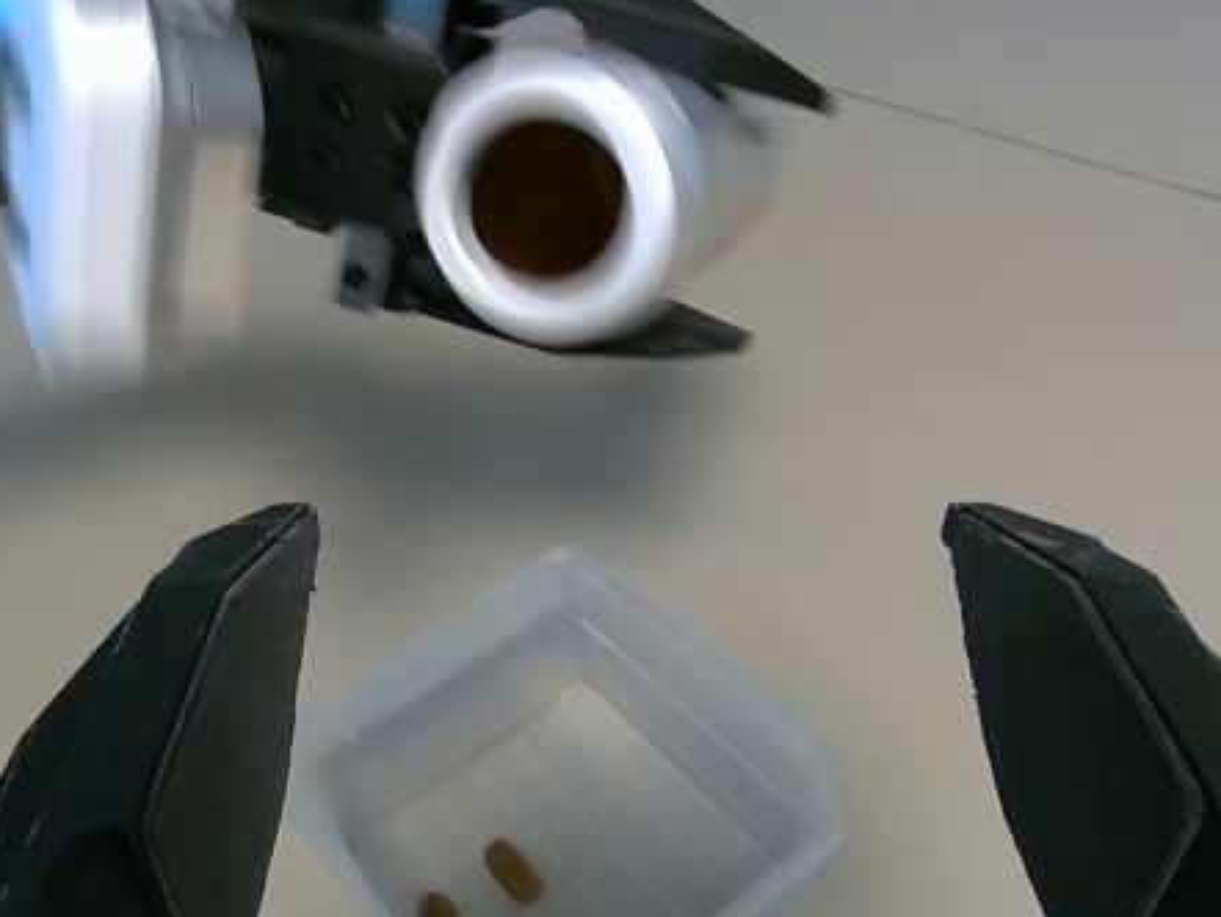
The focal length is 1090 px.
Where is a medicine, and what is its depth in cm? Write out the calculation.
Location: (520, 882)
Opposite edges: (491, 842), (535, 902)
Apparent span = sqrt((535 - 491)**2 + (902 - 842)**2) = 74 px
True span ~ 2.0 cm
Depth = focal length * true span / apparent span = 1090 * 2.0 / 74 = 29.5 cm
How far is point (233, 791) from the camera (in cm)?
9.4
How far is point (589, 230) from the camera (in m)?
0.209
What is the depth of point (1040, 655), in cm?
10.1
